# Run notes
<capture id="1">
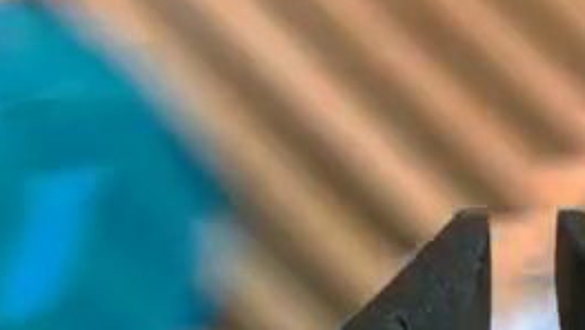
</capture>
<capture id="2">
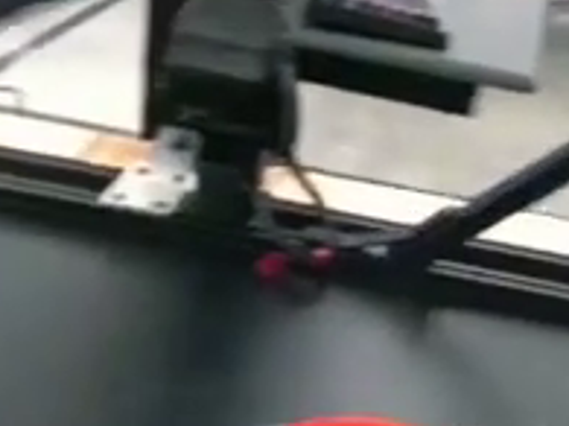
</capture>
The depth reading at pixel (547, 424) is 56.7 cm.
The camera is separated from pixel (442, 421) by 55.5 cm.
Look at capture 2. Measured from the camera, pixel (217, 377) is 56.3 cm away.
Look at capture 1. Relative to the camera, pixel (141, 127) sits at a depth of 19.9 cm.
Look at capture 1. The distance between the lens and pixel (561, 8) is 23.2 cm.
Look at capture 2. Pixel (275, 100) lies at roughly 63.4 cm from the camera.
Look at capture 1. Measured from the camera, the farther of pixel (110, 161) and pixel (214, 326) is pixel (214, 326).
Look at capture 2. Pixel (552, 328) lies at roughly 67.8 cm from the camera.
